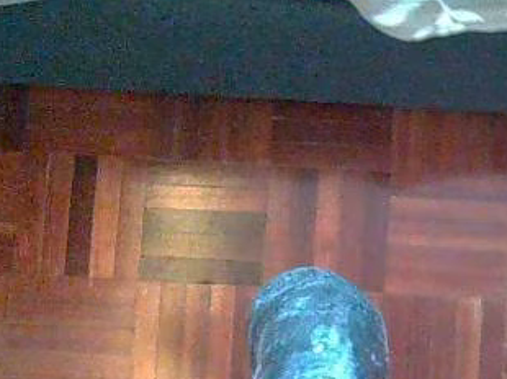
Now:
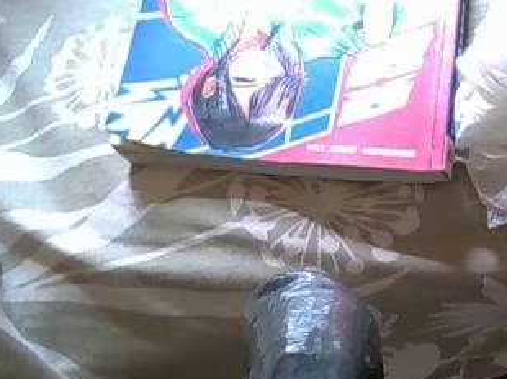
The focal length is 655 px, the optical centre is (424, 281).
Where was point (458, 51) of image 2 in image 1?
out of view
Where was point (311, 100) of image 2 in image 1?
out of view
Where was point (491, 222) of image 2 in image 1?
out of view
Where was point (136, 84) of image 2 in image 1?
out of view
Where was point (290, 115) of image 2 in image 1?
out of view
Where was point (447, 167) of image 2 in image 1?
out of view
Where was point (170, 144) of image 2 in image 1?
out of view
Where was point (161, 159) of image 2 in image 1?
out of view
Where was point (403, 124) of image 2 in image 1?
out of view
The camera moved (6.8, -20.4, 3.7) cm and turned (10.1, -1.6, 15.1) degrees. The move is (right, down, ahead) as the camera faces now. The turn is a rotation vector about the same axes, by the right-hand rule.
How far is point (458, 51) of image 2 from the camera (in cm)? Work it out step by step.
Same point in image 1: out of view, so can't triangulate
Depth by eye ≈ 29.3 cm
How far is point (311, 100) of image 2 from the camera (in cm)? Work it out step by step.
Same point in image 1: out of view, so can't triangulate
Depth by eye ≈ 28.8 cm
